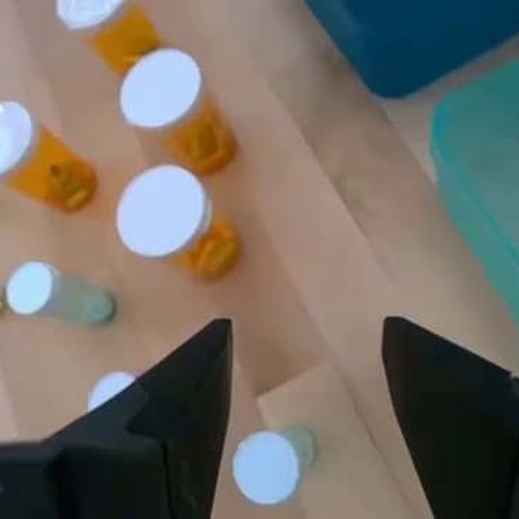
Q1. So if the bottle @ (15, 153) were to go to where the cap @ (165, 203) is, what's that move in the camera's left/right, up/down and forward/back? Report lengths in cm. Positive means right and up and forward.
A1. (+8.5, -3.0, -3.3)

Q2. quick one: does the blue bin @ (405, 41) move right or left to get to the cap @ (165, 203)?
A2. left

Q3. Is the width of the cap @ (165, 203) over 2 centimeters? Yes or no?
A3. yes

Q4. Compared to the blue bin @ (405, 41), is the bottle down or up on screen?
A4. down

